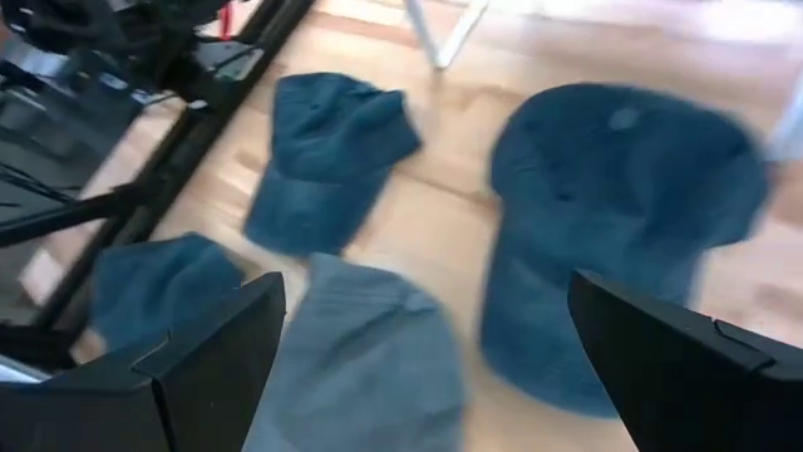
Relative to the jaws, the side-to-side position of the dark blue hat at (602, 226) is 5 inches to the right.
The camera sees the dark blue hat at (602, 226) at a depth of 12 inches.
To line up with the grey hat at (358, 369), the gripper must shift left.
In image space, the end effector points at the grey hat at (358, 369) after moving down.
